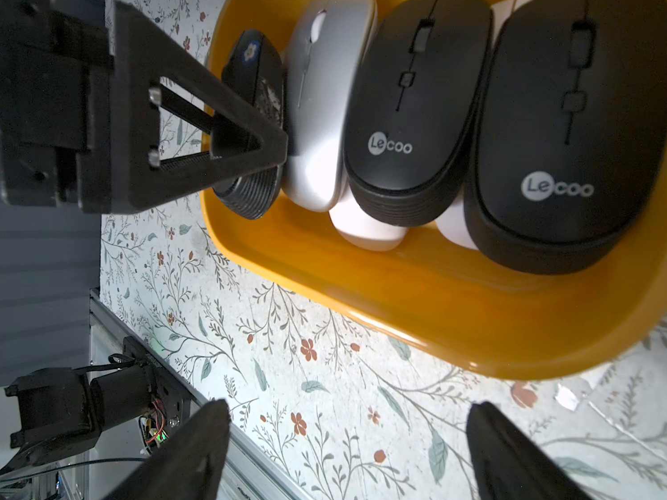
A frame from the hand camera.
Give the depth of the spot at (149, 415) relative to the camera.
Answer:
around 0.437 meters
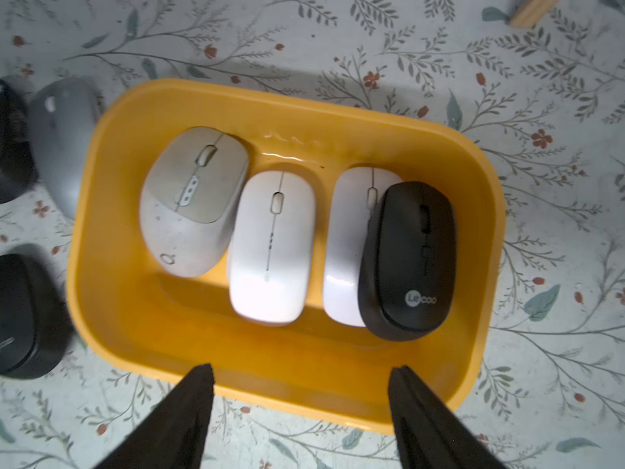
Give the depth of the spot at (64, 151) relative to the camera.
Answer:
around 0.201 meters
